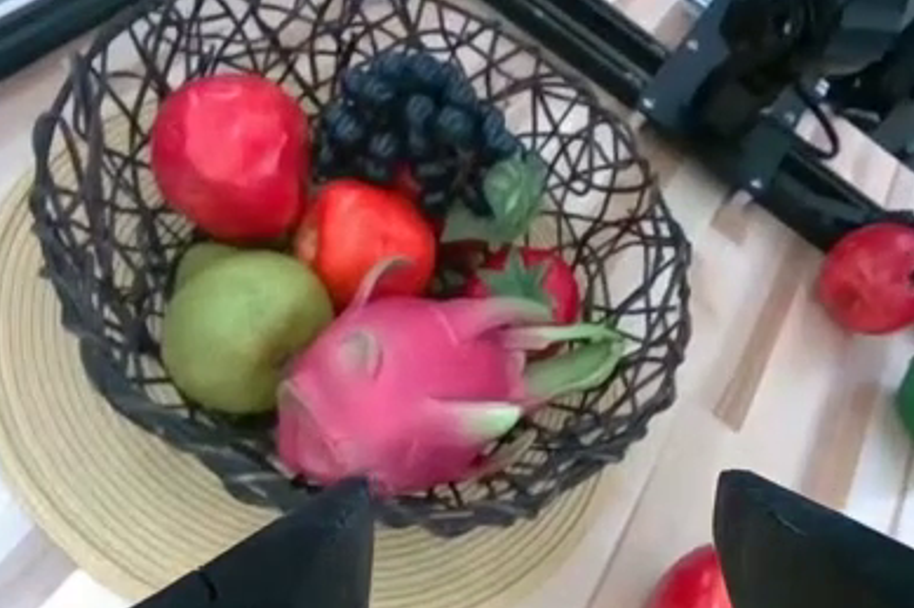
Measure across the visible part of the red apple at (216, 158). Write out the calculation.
Real size: about 7.3 cm
Edges: (151, 158), (308, 158)
Apparent size = 308 - 151 = 157 px
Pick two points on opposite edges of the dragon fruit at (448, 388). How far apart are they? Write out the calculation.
Real size: about 7.8 cm
Edges: (447, 481), (450, 302)
Apparent size = sqrt((450 - 447)^2 + (481 - 302)^2) = 179 px
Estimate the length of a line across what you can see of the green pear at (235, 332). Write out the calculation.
Real size: about 7.8 cm
Edges: (190, 399), (286, 257)
Apparent size = sqrt((286 - 190)^2 + (399 - 257)^2) = 171 px
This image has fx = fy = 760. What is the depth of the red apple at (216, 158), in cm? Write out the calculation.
Depth = focal length * real size / apparent size = 760 * 7.3 / 157 = 35.3 cm
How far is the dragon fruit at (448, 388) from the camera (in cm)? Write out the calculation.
Depth = focal length * real size / apparent size = 760 * 7.8 / 179 = 33.1 cm
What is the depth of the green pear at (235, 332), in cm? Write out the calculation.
Depth = focal length * real size / apparent size = 760 * 7.8 / 171 = 34.7 cm
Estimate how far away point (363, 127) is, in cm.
38.6
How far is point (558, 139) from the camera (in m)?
0.470
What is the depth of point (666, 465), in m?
0.481
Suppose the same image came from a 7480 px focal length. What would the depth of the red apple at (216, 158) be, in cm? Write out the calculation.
Depth = focal length * real size / apparent size = 7480 * 7.3 / 157 = 347.8 cm
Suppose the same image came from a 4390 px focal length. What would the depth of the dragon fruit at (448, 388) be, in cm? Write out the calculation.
Depth = focal length * real size / apparent size = 4390 * 7.8 / 179 = 191.3 cm
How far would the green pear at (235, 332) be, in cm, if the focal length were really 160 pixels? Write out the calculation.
Depth = focal length * real size / apparent size = 160 * 7.8 / 171 = 7.3 cm
